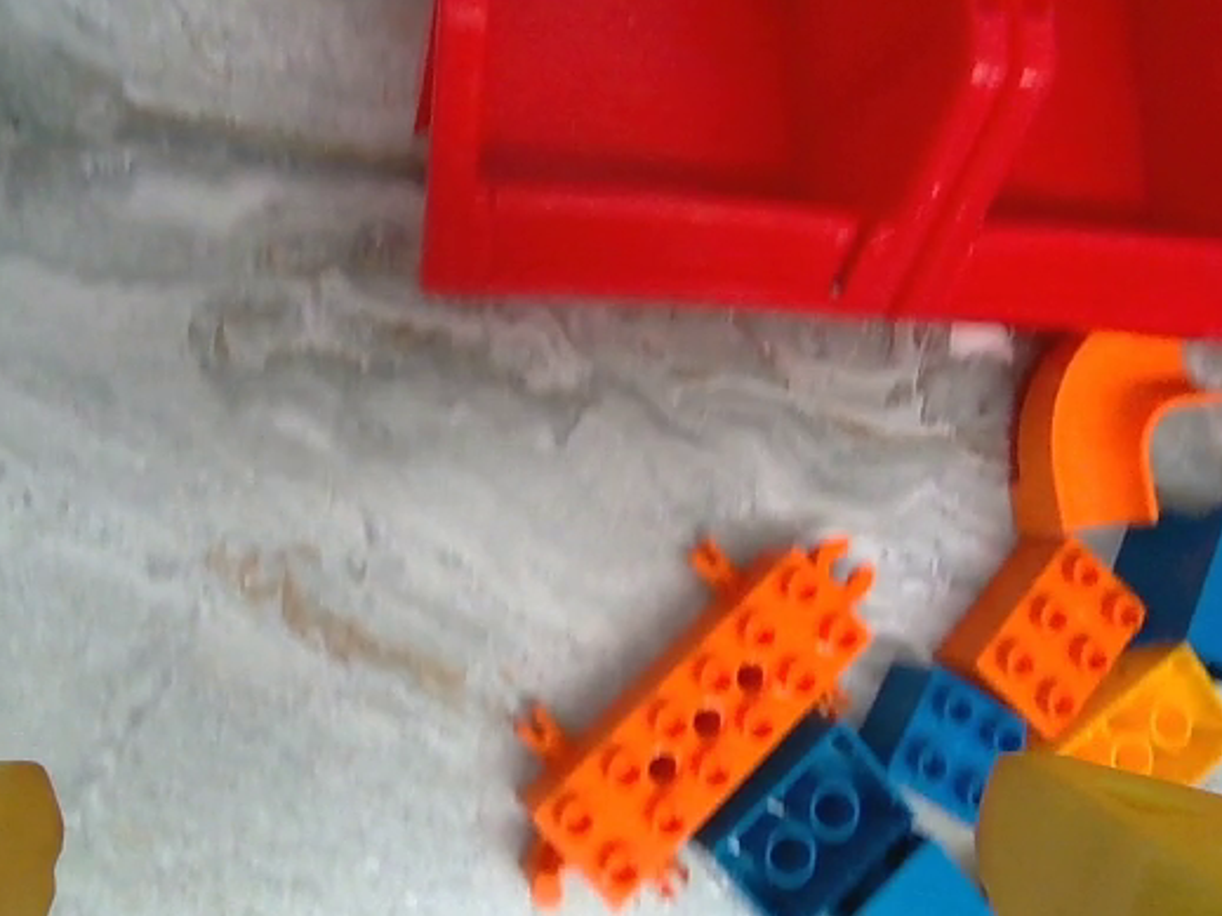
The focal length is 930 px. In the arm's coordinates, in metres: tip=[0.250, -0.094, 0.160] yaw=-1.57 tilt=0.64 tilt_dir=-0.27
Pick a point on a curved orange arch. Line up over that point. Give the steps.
Curved orange arch: at (1098, 399)
Where the gripper would land: (401, 697)
Gap right in the picture ≈ 0.198 m
Gap up in the picture ≈ 0.082 m
Picture right, in the arm's axes = (cos(yaw), sin(yaw)) = (cos(-1.57), sin(-1.57)) = (0.001, -1.000)
Picture up, in the arm's axes = (-sin(yaw), cos(yaw)) = (1.000, 0.001)
Move = gap right * picture right + gap up * picture up = 0.198 * (0.001, -1.000) + 0.082 * (1.000, 0.001) = (0.082, -0.198) m
New position = tip + move = (0.250, -0.094) + (0.082, -0.198) = (0.332, -0.292) m
Length of the move = sqrt(0.082^2 + (-0.198)^2) = 0.214 m
Lined up to begin with (within 0.02 m)? 0.214 >= 0.02, so no
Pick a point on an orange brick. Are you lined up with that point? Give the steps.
Orange brick: at (1046, 629)
Where the gripper would land: (401, 697)
Gap right in the picture ≈ 0.170 m
Gap up in the picture ≈ 0.016 m
Picture right, in the arm's axes = (cos(yaw), sin(yaw)) = (cos(-1.57), sin(-1.57)) = (0.001, -1.000)
Picture up, in the arm's axes = (-sin(yaw), cos(yaw)) = (1.000, 0.001)
Move = gap right * picture right + gap up * picture up = 0.170 * (0.001, -1.000) + 0.016 * (1.000, 0.001) = (0.016, -0.170) m
New position = tip + move = (0.250, -0.094) + (0.016, -0.170) = (0.266, -0.264) m
Length of the move = sqrt(0.016^2 + (-0.170)^2) = 0.171 m
Lined up (within 0.02 m)? 0.171 >= 0.02, so no
